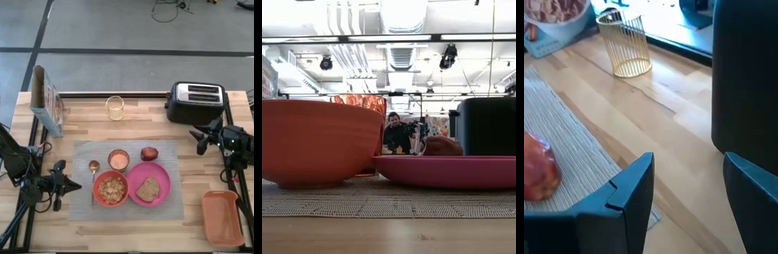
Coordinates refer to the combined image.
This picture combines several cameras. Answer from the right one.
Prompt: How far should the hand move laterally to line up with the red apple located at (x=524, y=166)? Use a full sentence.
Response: Laterally, the red apple located at (x=524, y=166) lies away from the gripper tips by 0.156 m to the left.

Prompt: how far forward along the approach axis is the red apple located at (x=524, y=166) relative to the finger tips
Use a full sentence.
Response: The approach-axis offset between the TCP and the red apple located at (x=524, y=166) is 0.102 m.

